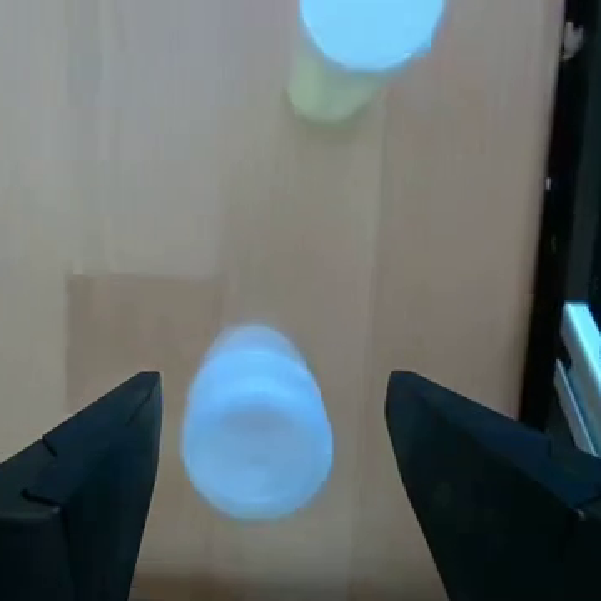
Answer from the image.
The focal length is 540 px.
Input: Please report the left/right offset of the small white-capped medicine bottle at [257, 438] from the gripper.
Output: Left by 0.3 cm.
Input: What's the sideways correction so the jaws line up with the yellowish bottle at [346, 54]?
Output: Right by 1.3 cm.
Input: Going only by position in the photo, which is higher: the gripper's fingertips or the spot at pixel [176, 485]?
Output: The gripper's fingertips.
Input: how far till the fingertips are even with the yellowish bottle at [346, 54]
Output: About 1.2 cm.
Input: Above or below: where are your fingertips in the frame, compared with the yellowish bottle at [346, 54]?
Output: Below.
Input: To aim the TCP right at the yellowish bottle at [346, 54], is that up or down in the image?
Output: Up.
